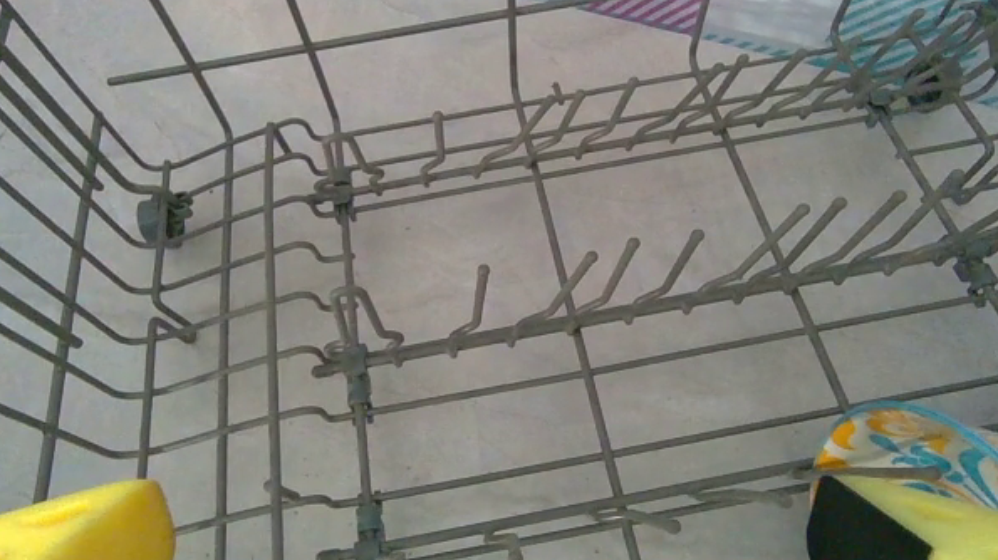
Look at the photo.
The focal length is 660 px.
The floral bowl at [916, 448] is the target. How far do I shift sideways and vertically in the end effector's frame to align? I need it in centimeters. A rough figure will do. Right 15 centimeters, down 9 centimeters
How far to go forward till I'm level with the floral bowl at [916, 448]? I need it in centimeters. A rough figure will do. 11 centimeters
